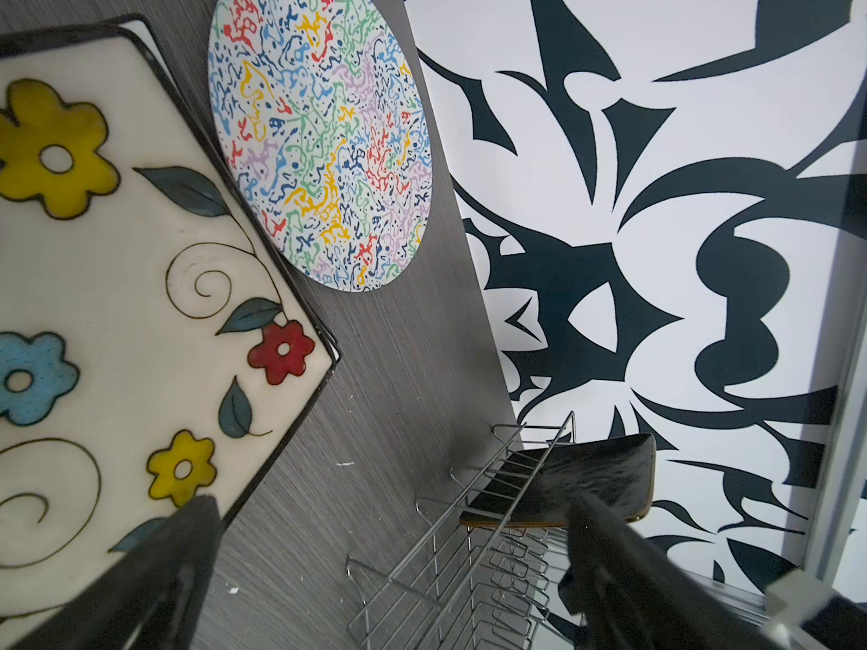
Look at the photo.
**Question:** By how much should the gripper move forward to bring its tips level with the flowered plate seen at (x=94, y=361)? Roughly is fine.
**Answer:** 77mm.

**Question:** In which lateral direction, left or right, does the flowered plate seen at (x=94, y=361) sit relative to the gripper?
**Answer:** Left.

